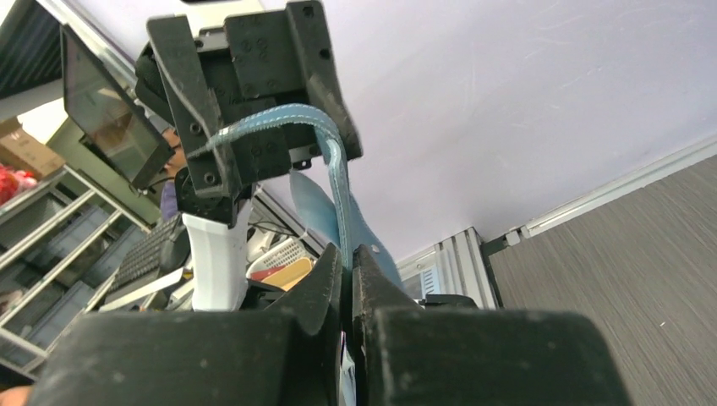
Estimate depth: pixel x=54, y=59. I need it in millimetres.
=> About 3576 mm.
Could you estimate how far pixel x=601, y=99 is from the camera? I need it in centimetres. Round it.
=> 59 cm or so.
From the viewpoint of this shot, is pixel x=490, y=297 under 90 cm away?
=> Yes.
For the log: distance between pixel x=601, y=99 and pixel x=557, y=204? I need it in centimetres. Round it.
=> Somewhere around 21 cm.
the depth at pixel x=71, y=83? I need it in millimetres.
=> 579 mm, roughly.
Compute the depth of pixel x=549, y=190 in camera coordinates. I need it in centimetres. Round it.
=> Somewhere near 69 cm.
